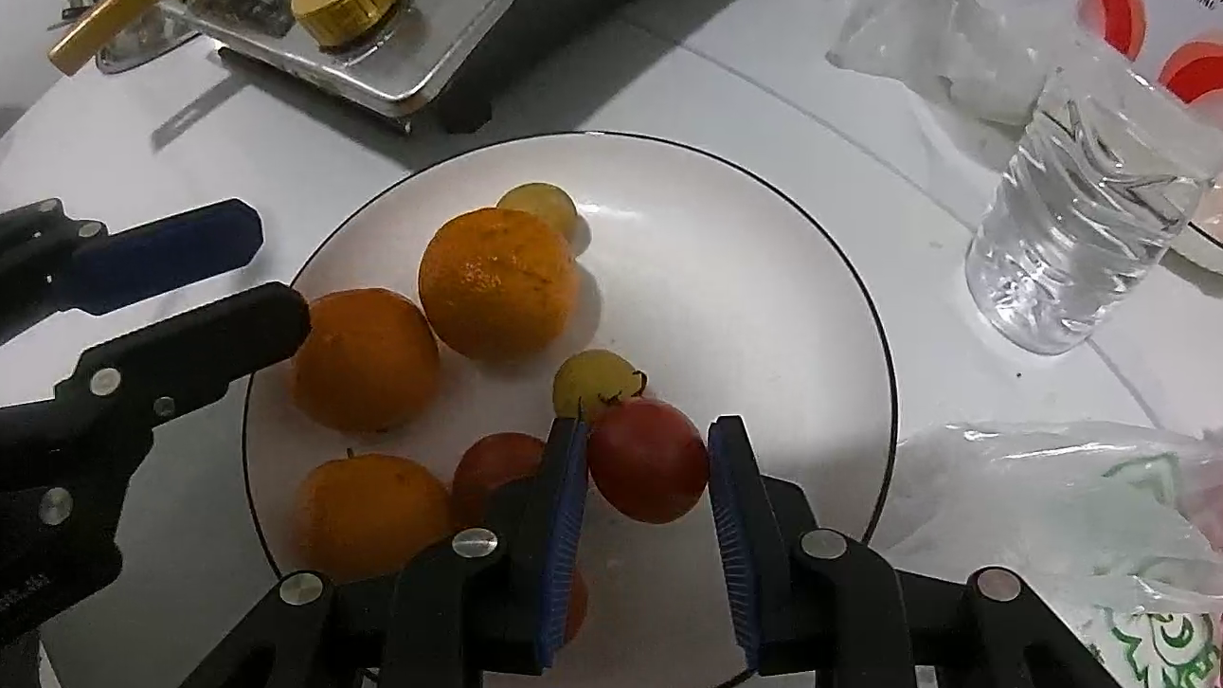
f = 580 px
Operator: Tell me how wide the red tomato at (645, 453) is.
Robot: 2.7 cm
Operator: Give an estimate of the distance between the white plate at (709, 278) and the small yellow fruit at (561, 205).
Robot: 5.2 cm
Operator: What depth would a depth sensor at the camera report for the small yellow fruit at (561, 205)?
Robot: 18.1 cm
